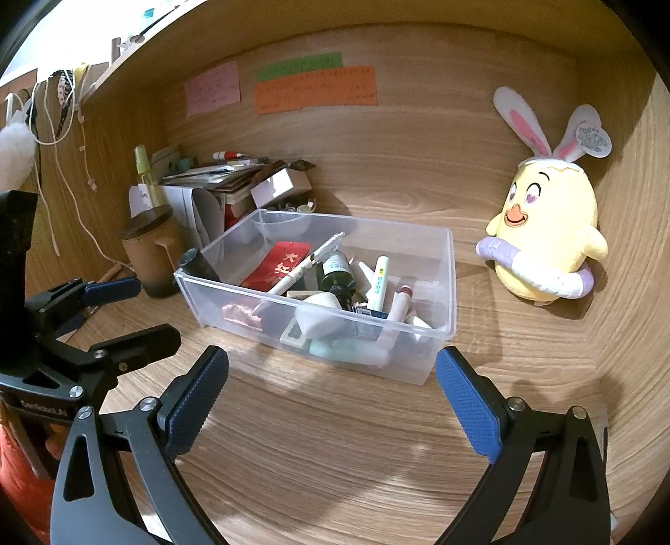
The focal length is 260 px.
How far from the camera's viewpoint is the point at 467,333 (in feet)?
0.782

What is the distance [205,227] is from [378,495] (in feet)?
1.283

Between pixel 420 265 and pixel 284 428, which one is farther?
pixel 420 265

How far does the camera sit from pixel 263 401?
0.200 m

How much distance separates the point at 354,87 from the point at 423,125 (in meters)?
0.116

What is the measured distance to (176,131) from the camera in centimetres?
43.1

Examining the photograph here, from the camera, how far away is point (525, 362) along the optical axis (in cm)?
19.5

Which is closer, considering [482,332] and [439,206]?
[482,332]

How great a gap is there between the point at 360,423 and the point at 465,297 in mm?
198

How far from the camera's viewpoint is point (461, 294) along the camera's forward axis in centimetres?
28.9

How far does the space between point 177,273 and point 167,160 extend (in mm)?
348

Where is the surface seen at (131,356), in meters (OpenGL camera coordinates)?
(-0.096, -0.037, -0.093)

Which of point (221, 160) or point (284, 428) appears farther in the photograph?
point (221, 160)

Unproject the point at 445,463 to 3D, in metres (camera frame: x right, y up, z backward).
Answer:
(0.085, -0.136, -0.140)

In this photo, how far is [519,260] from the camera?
0.208 m

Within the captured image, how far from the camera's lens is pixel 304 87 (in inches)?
12.73

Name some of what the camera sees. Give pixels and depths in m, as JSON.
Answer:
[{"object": "wood-grain desk", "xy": [335, 440], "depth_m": 0.169}]

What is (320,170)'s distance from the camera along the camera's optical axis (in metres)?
0.402
